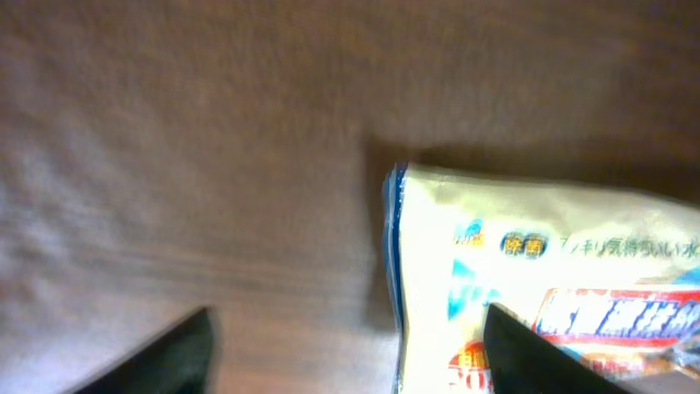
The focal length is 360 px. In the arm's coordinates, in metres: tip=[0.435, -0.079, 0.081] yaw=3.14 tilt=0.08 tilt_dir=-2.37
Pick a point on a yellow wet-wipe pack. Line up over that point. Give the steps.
Yellow wet-wipe pack: at (570, 252)
Where the gripper would land: (339, 195)
Gap right in the image ≈ 0.105 m
Gap up in the image ≈ -0.018 m
Image right, in the arm's axes = (cos(yaw), sin(yaw)) = (cos(3.14), sin(3.14)) = (-1.000, 0.002)
Image up, in the arm's axes = (-sin(yaw), cos(yaw)) = (-0.002, -1.000)
Move = gap right × image right + gap up × image up = 0.105 × (-1.000, 0.002) + (-0.018) × (-0.002, -1.000) = (-0.105, 0.018) m
Goal = tip + move = (0.435, -0.079) + (-0.105, 0.018) = (0.330, -0.061) m
Length of the move = √((-0.105)² + 0.018²) = 0.107 m
Lined up before the move (within 0.02 m)? 0.107 ≥ 0.02, so no
